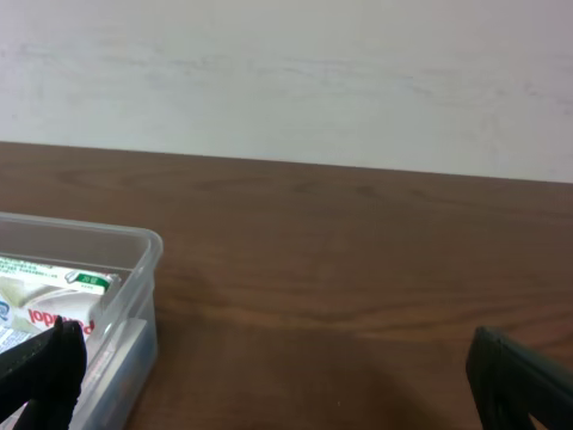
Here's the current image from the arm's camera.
Out of pixel 30,109 and the point at 23,281, which is closer in? Reply in plain English.
Answer: Between the point at 23,281 and pixel 30,109, the nearer to the camera turns out to be the point at 23,281.
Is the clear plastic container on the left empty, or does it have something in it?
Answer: It has something in it
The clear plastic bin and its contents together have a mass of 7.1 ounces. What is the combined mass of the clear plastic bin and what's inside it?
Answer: 7.1 ounces
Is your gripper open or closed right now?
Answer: Your gripper is open, with its two black fingers far apart.
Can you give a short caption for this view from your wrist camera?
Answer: Plastic bin on a brown wooden table
